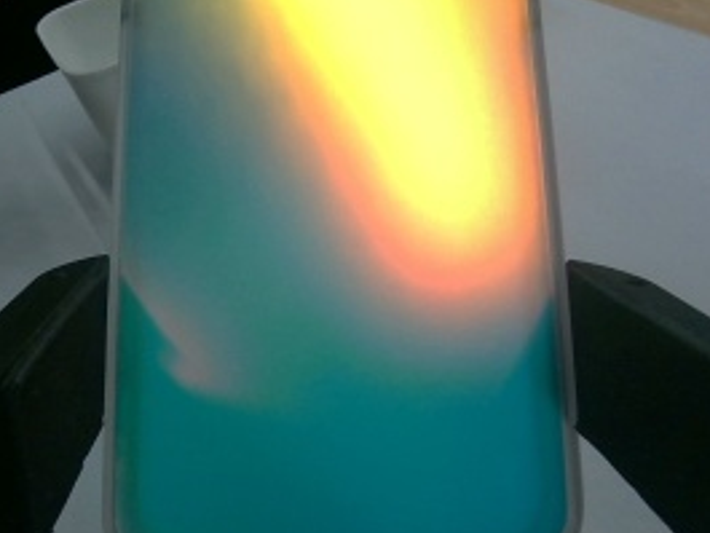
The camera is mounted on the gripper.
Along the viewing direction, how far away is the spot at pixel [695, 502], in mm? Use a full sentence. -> The range from the camera to the spot at pixel [695, 502] is 74 millimetres.
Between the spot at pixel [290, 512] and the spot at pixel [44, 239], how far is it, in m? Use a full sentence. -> From the spot at pixel [44, 239] to the spot at pixel [290, 512] it is 0.334 metres.
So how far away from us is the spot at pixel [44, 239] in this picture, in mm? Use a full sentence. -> Looking through the camera, the spot at pixel [44, 239] is about 349 millimetres away.
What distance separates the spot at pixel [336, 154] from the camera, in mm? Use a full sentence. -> The spot at pixel [336, 154] has a depth from the camera of 87 millimetres.
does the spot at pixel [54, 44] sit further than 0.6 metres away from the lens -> no
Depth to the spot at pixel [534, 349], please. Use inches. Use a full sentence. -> The spot at pixel [534, 349] is at a depth of 3.4 inches.
